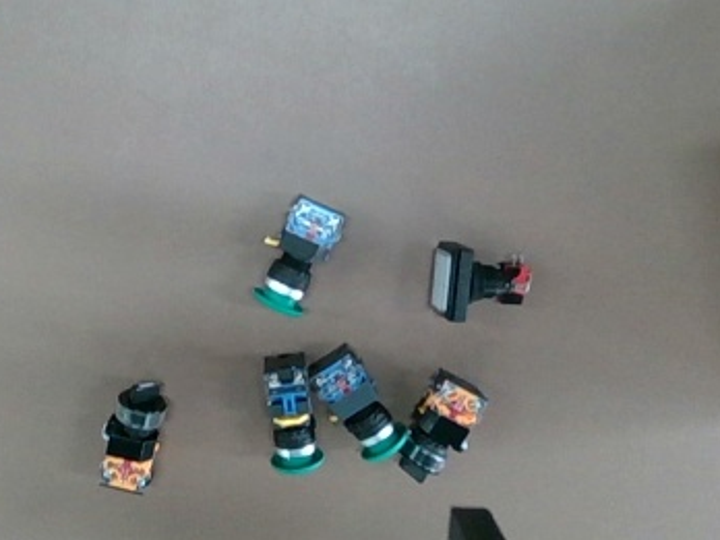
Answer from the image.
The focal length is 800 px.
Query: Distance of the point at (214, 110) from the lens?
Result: It's about 20.9 in away.
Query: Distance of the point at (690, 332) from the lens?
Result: It's about 23.5 in away.
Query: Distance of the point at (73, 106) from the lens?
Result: It's about 20.5 in away.
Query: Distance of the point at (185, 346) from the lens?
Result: It's about 22.2 in away.
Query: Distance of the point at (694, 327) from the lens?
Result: It's about 23.5 in away.
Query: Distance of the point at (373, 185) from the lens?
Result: It's about 21.8 in away.
